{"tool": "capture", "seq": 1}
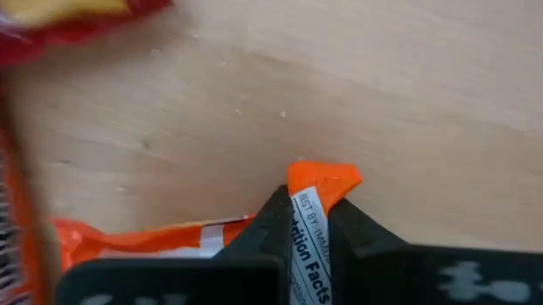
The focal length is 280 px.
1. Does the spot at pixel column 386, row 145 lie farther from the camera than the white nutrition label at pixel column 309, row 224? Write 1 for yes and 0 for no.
1
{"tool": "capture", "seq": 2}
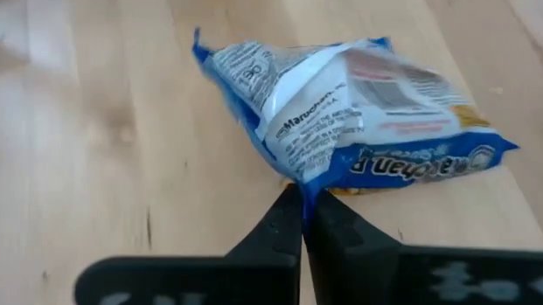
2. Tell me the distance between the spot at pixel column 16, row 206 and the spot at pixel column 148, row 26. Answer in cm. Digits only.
18.0
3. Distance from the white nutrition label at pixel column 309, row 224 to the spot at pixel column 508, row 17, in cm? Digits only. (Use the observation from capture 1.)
10.4
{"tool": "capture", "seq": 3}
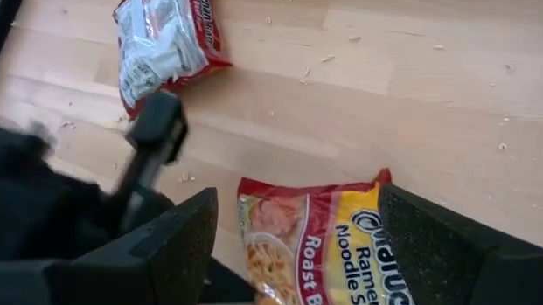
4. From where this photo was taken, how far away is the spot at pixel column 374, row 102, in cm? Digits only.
22.2
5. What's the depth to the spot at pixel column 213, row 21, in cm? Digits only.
26.7
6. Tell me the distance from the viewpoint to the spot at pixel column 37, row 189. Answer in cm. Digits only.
12.2
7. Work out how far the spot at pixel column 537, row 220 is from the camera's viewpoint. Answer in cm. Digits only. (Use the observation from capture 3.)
17.7
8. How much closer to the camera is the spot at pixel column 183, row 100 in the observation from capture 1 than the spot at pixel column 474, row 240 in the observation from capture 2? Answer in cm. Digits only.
5.6
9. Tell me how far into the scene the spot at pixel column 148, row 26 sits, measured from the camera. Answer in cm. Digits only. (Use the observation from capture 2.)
24.0
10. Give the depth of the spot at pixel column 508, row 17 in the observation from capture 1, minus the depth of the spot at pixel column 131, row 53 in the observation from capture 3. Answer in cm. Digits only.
-16.5
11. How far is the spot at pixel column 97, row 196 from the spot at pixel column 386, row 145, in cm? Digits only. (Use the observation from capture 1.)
11.9
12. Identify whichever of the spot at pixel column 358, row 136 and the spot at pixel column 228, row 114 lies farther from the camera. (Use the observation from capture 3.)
spot at pixel column 228, row 114
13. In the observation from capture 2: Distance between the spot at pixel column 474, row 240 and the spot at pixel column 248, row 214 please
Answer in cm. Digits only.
13.7
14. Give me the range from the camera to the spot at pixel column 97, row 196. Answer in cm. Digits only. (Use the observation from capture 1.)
11.5
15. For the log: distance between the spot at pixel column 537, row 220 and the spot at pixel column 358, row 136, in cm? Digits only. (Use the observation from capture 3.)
12.2
